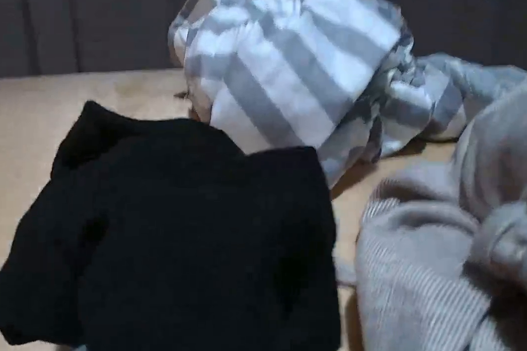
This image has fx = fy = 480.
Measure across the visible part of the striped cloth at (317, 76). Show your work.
True size ≈ 20.3 cm
Edges: (183, 7), (438, 139)
Size in the image = √((438 - 183)² + (139 - 7)²) = 287 px
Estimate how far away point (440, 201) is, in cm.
17.2
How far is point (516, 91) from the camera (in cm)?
16.2
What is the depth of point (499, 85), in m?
0.35
